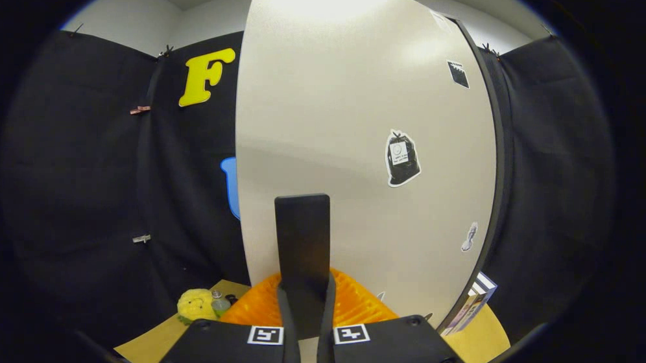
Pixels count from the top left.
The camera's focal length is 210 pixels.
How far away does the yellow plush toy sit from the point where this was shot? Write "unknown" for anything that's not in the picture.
45.7 centimeters.

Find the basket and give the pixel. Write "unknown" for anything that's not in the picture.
unknown

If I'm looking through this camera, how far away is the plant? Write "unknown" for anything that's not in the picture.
unknown

